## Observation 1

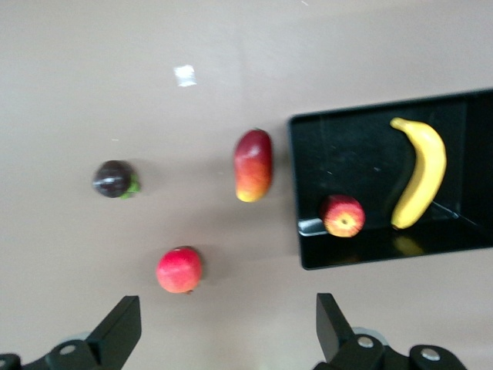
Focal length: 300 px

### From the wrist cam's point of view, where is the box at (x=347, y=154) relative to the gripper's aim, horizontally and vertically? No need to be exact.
right 0.18 m and up 0.09 m

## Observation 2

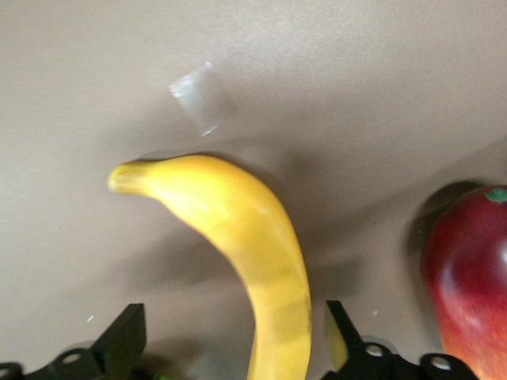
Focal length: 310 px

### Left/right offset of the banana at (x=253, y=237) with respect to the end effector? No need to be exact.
right 0.01 m

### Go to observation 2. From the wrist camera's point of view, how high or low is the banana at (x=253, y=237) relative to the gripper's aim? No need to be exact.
up 0.04 m

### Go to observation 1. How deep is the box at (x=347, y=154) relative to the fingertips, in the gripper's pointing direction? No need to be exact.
0.36 m

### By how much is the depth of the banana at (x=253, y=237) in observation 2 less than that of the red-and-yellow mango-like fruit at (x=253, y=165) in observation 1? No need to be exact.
0.32 m

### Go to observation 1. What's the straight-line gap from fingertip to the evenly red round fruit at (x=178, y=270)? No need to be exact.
0.37 m

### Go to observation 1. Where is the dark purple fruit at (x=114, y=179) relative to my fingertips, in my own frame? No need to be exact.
left 0.21 m, up 0.05 m and forward 0.32 m

